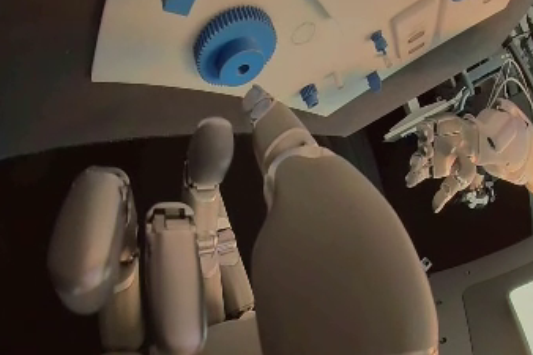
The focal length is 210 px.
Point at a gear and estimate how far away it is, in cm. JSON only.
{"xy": [235, 44], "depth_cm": 12.2}
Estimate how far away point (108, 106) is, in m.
0.146
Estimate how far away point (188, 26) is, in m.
0.114
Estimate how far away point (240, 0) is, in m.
0.110
